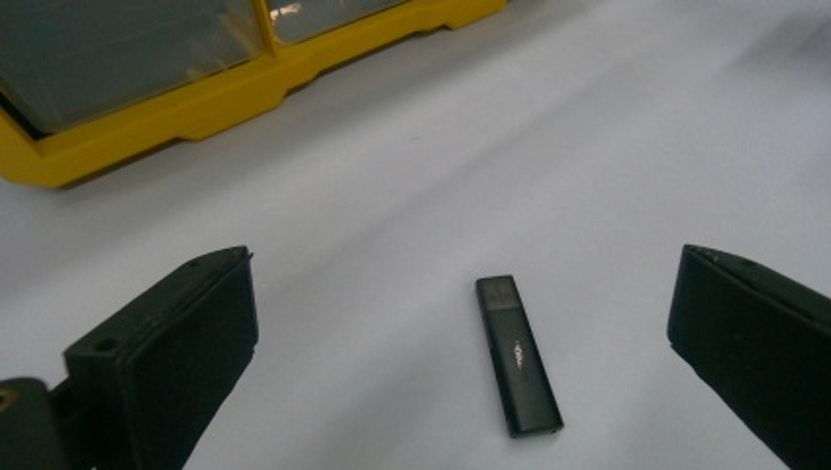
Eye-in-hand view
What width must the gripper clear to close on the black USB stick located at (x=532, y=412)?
1.6 centimeters.
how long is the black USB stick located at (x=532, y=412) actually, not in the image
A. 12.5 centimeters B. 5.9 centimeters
B.
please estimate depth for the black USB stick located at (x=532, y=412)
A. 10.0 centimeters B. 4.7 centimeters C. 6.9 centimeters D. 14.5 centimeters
D.
